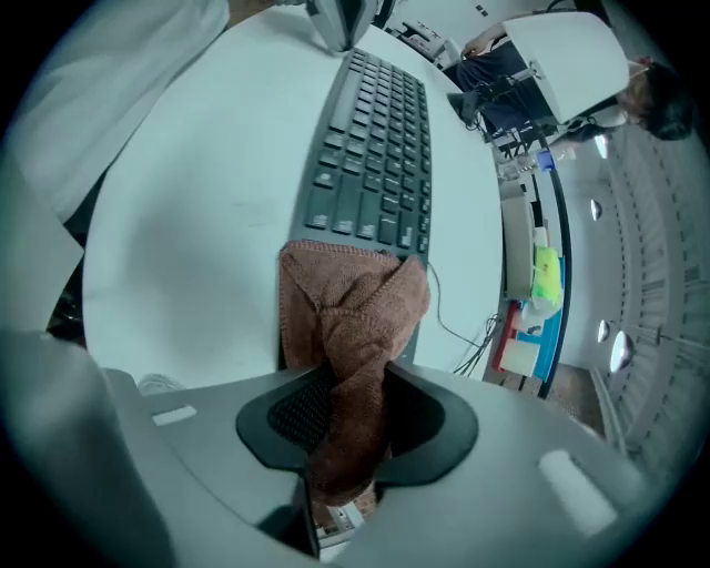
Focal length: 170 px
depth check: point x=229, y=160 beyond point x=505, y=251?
No
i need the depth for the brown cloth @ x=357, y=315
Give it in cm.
About 10.5 centimeters
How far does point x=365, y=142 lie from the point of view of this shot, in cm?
About 12.2 centimeters
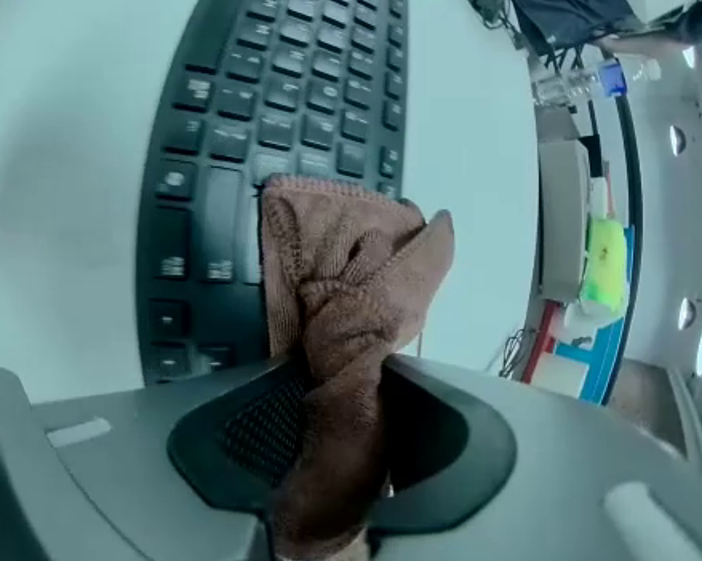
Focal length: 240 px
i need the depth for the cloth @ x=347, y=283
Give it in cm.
About 10.6 centimeters
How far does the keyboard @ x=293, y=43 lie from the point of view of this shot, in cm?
About 8.0 centimeters
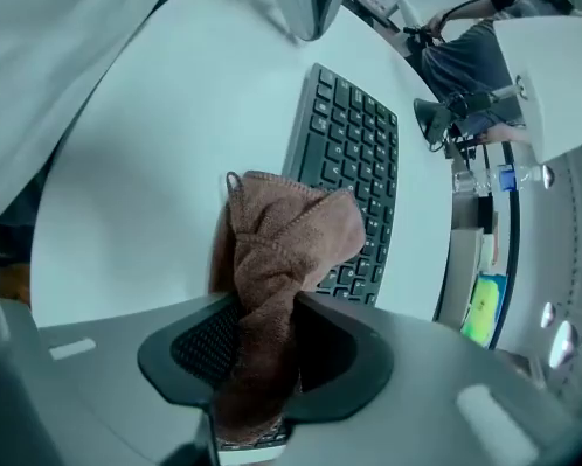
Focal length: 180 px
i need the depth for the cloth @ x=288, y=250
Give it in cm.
About 11.2 centimeters
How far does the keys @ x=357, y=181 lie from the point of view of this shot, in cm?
About 15.1 centimeters
